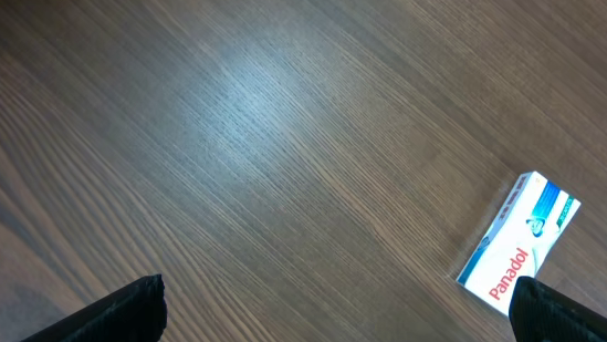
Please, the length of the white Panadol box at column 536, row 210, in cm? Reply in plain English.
The longest side of the white Panadol box at column 536, row 210 is approximately 11.9 cm.

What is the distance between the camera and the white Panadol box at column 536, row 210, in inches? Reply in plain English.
The z-distance from the camera to the white Panadol box at column 536, row 210 is 12.2 in.

